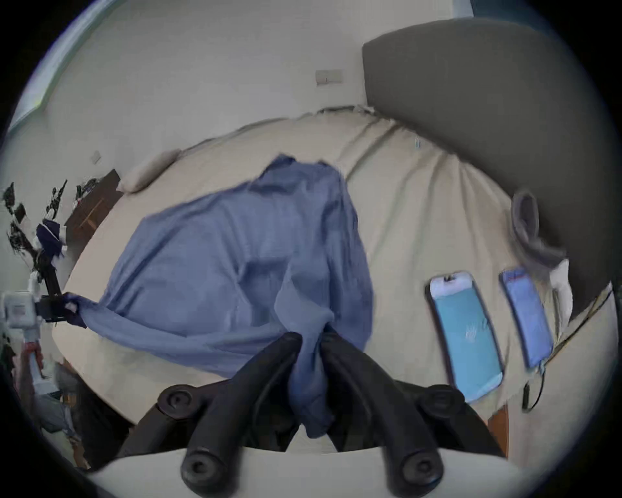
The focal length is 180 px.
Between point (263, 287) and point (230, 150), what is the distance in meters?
0.758

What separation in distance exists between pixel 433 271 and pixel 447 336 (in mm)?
94

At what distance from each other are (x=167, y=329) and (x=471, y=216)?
566 mm

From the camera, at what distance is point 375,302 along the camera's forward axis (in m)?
0.215

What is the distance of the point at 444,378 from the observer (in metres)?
0.139

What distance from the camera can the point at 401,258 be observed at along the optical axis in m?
0.246

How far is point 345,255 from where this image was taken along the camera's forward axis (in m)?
0.253

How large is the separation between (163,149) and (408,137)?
1.667 m

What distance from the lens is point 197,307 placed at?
0.228 metres

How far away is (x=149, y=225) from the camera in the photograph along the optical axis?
1.425 ft

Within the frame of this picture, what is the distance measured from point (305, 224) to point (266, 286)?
4.74 inches

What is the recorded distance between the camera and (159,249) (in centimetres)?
34.4

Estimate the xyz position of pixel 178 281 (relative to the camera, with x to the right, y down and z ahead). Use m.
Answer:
(-0.234, 0.057, 0.269)

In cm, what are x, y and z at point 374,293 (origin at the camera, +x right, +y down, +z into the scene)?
(8.1, 5.6, 22.2)

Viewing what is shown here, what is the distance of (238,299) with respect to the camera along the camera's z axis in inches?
9.00

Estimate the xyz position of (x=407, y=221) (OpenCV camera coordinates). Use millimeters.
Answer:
(165, -48, 284)

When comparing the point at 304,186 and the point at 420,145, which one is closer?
the point at 304,186

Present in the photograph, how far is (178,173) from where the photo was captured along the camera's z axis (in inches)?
27.92

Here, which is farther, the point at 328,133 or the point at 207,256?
the point at 328,133

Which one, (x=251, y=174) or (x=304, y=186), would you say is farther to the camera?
(x=251, y=174)

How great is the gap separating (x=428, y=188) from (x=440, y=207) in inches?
2.56

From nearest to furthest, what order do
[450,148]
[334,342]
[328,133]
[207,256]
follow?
[334,342] → [207,256] → [450,148] → [328,133]

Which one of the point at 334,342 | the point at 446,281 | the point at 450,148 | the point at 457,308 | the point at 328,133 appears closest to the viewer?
the point at 334,342
